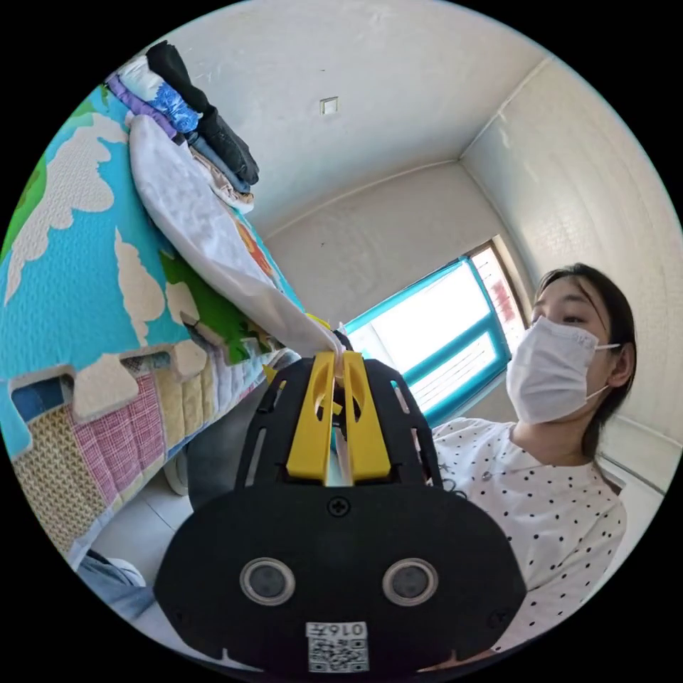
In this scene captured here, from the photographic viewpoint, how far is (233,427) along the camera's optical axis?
0.304m

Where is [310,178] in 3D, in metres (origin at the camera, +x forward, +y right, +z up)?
(1.166, -0.253, 1.264)

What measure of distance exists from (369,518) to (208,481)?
0.367 m

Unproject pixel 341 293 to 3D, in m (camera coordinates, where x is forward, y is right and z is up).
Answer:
(1.689, -0.022, 0.475)

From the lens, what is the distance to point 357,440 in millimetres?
70

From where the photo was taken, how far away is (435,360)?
6.688 feet

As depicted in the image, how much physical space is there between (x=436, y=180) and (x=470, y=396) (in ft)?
8.110

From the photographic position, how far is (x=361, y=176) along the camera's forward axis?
1.383 m

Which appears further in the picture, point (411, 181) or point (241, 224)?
point (411, 181)

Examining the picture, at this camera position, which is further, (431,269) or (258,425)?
(431,269)

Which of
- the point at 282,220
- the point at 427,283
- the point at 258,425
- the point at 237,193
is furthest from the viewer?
the point at 427,283

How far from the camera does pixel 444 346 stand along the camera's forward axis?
2.018 metres

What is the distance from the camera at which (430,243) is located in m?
1.626

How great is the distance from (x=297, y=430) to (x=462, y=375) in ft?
8.226

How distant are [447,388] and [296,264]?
2.101 m

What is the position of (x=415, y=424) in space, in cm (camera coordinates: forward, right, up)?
(7.5, 2.9, -3.1)

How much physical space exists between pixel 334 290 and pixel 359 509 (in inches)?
68.12

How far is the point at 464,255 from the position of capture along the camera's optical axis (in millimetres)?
1744

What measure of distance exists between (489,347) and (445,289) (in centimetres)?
93.4

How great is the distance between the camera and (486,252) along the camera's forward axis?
1785 millimetres

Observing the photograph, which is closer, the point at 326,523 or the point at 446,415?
the point at 326,523

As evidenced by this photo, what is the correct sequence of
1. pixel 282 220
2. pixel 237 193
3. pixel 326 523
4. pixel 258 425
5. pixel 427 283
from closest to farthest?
1. pixel 326 523
2. pixel 258 425
3. pixel 237 193
4. pixel 282 220
5. pixel 427 283

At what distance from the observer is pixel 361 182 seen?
1.457 m
